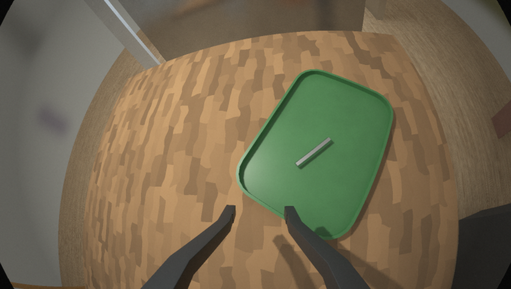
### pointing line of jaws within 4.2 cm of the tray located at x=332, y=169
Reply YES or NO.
NO

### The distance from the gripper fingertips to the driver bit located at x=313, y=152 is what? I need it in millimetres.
about 104 mm

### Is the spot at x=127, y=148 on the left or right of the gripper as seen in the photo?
left

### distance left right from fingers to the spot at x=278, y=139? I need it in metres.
0.025 m right

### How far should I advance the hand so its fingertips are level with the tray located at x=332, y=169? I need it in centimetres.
about 5.5 cm

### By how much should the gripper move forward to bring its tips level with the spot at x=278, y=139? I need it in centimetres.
about 9.3 cm

